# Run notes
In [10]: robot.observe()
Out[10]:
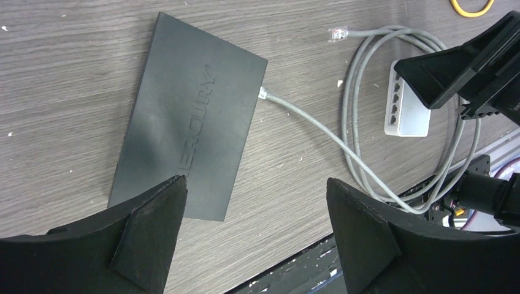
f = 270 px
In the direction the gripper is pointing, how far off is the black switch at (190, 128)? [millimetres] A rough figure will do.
Looks like 73 millimeters.
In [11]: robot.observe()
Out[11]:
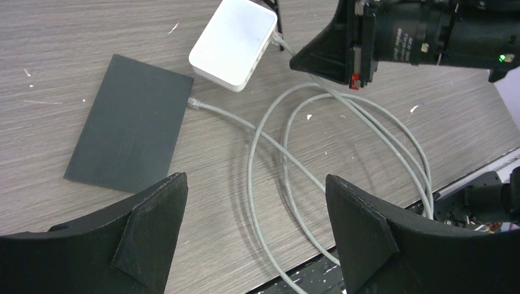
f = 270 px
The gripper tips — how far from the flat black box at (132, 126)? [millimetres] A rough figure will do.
About 217 millimeters from the flat black box at (132, 126).
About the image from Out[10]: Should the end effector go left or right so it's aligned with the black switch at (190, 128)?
Left, as far as I can tell.
